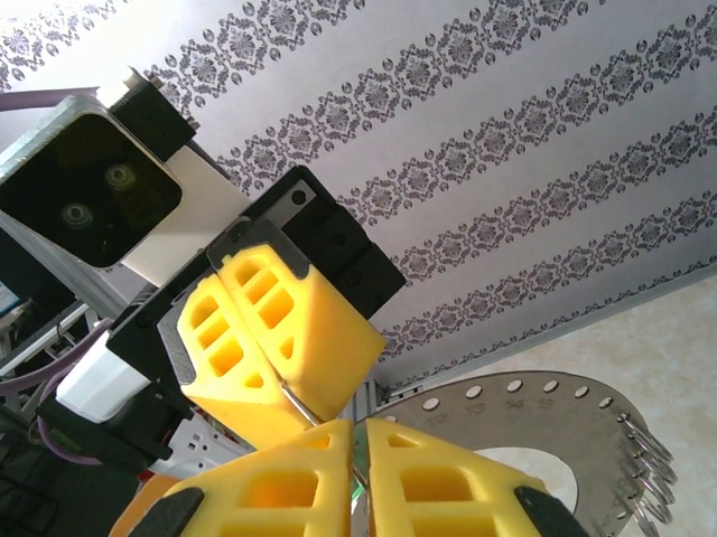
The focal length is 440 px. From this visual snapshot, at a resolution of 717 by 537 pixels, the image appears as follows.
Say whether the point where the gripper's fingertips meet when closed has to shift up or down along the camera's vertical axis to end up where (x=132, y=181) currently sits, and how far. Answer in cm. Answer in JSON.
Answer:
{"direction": "up", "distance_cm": 6.5}

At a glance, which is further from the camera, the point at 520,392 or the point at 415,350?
the point at 415,350

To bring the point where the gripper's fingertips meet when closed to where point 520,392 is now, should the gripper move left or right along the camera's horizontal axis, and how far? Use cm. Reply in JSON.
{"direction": "right", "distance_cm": 4.4}

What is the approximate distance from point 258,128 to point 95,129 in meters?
0.498

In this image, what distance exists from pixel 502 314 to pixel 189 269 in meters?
0.715

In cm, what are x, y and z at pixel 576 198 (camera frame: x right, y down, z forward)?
(33.6, -11.5, 67.7)

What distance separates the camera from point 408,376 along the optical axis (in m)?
0.869

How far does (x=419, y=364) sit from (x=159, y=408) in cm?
51.2

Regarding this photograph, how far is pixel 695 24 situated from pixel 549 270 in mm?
380

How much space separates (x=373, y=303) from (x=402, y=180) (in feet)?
1.597

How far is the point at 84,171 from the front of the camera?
0.134 metres

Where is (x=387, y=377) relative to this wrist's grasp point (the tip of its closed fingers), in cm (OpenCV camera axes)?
(5.5, 17.1, 77.8)

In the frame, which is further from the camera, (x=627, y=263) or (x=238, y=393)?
(x=627, y=263)

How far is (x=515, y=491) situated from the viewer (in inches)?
2.46

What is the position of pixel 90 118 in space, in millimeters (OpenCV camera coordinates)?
(-79, -46, 128)

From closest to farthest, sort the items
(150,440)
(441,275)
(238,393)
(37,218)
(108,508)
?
(238,393), (37,218), (150,440), (441,275), (108,508)

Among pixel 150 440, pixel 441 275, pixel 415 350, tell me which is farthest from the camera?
pixel 415 350

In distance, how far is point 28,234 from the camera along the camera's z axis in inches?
25.87

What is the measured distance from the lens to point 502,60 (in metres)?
0.566

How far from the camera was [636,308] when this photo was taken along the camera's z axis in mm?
703

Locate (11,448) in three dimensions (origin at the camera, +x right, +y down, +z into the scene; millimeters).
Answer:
(-2265, 1143, 2847)

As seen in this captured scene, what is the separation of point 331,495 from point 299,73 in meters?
0.583

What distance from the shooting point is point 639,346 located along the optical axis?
65.1 centimetres

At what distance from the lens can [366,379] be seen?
0.876 m

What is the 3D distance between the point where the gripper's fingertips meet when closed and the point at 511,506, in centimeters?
4.0

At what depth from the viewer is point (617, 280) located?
30.10 inches
